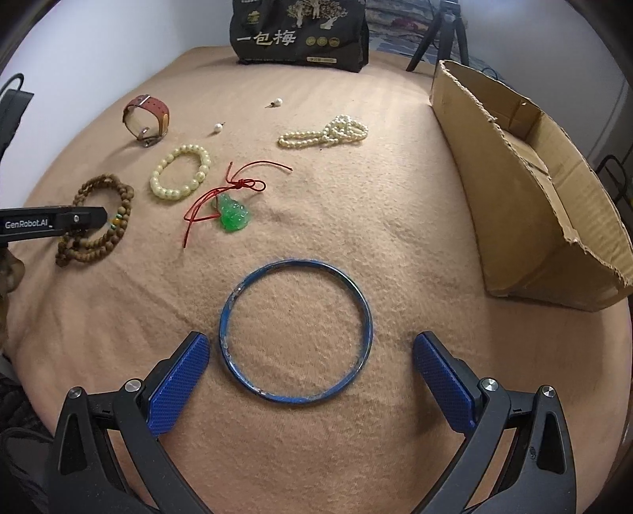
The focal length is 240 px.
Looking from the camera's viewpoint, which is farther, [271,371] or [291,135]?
[291,135]

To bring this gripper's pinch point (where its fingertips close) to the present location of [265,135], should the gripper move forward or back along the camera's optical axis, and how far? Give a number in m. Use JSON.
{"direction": "forward", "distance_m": 0.051}

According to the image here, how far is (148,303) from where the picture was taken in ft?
0.374

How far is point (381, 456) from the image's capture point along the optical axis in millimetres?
79

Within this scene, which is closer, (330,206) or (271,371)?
(271,371)

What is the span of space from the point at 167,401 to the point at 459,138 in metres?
0.234

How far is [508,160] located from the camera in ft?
0.272

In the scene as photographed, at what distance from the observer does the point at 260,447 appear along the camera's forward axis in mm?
82

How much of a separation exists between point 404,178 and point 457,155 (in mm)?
59

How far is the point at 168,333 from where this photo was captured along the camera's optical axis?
10.6cm

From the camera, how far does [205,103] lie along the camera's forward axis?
0.745 ft

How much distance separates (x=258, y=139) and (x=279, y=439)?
20.1cm

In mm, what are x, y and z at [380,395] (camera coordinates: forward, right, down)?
(93, 30, 59)

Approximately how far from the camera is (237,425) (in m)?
0.087

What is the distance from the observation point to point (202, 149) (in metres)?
0.168

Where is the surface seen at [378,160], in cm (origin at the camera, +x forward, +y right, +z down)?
(16.2, 4.9, -7.5)

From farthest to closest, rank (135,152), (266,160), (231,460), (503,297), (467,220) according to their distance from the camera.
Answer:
(135,152), (266,160), (467,220), (503,297), (231,460)

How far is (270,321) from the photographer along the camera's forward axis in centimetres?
11.0

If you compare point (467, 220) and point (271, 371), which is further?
point (467, 220)

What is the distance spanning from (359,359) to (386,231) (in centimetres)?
7.1

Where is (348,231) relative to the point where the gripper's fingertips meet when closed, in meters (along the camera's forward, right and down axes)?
(0.003, 0.019, -0.054)

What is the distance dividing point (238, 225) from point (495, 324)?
0.158 metres

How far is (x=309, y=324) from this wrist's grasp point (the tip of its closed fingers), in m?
0.022

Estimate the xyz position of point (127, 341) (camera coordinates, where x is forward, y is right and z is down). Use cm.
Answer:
(10.4, -10.4, 4.4)

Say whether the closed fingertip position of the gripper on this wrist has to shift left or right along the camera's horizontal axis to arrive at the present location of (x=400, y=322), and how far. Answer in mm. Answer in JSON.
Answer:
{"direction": "right", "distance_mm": 41}

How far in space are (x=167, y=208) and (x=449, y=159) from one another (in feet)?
0.730

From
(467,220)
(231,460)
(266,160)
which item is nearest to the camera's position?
(231,460)
